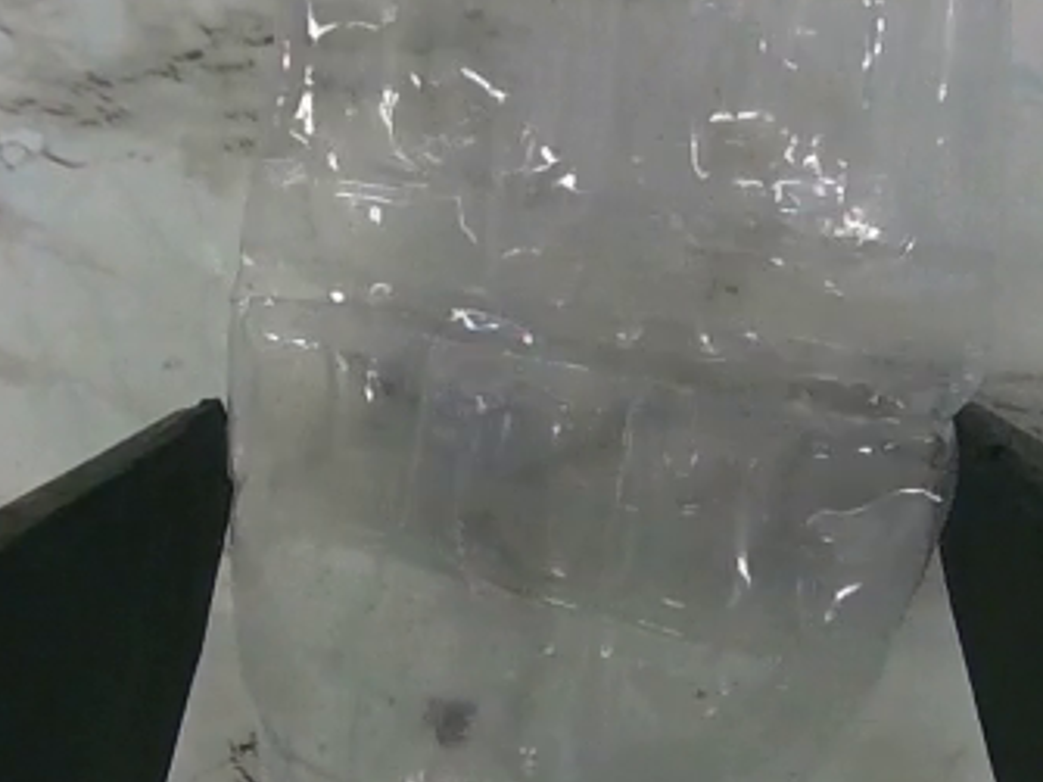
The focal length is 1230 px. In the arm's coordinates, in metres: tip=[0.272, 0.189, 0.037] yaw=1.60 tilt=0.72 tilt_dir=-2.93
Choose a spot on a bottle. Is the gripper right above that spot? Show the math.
Bottle: at (608, 309)
Spot straight below the gripper: (605, 397)
Gap right in the picture ≈ 0.001 m
Gap up in the picture ≈ 0.012 m
Picture right, in the arm's axes = (cos(yaw), sin(yaw)) = (cos(1.60), sin(1.60)) = (-0.029, 1.000)
Picture up, in the arm's axes = (-sin(yaw), cos(yaw)) = (-1.000, -0.029)
Move = gap right × picture right + gap up × picture up = 0.001 × (-0.029, 1.000) + 0.012 × (-1.000, -0.029) = (-0.012, 0.001) m
Goal = tip + move = (0.272, 0.189) + (-0.012, 0.001) = (0.260, 0.190) m
Distance to move = √((-0.012)² + 0.001²) = 0.012 m
Lined up (within 0.02 m)? 0.012 < 0.02, so yes
